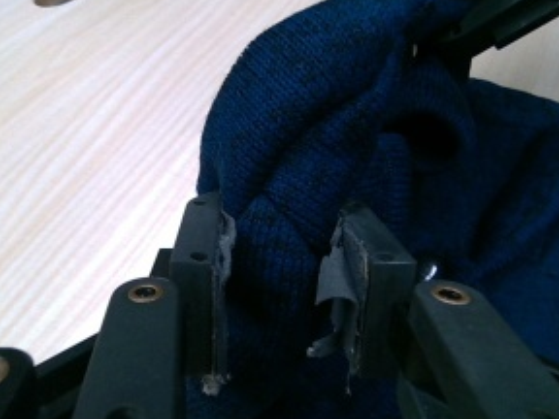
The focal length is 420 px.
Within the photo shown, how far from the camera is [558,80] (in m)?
0.24

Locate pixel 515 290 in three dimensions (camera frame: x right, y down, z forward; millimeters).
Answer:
(86, 30, 164)

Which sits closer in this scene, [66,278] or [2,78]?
[66,278]

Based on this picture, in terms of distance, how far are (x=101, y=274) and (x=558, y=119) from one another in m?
0.22

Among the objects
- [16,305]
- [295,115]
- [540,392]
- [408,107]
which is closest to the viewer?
[540,392]

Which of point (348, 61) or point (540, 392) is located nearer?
point (540, 392)

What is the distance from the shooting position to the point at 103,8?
13.11 inches

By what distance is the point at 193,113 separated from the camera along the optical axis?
0.24 metres

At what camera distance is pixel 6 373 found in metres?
0.05

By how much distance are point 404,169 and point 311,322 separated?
0.05m

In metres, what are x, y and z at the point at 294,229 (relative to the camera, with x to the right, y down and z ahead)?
(0.003, 0.005, 0.094)

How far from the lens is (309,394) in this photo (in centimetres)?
12.6

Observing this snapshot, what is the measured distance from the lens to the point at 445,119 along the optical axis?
0.410 feet

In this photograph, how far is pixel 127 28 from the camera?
31.1cm

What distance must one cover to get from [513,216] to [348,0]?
11.2cm

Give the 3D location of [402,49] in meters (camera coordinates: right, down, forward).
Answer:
(0.030, -0.040, 0.108)

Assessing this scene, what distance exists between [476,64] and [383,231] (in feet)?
0.69

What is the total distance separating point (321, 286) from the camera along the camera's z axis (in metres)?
0.09

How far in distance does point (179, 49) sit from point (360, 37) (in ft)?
0.68

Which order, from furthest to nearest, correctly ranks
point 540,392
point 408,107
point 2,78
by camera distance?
point 2,78 → point 408,107 → point 540,392

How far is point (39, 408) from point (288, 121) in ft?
0.23

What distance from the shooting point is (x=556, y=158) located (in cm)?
18.8

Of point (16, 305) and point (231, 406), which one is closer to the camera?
point (231, 406)
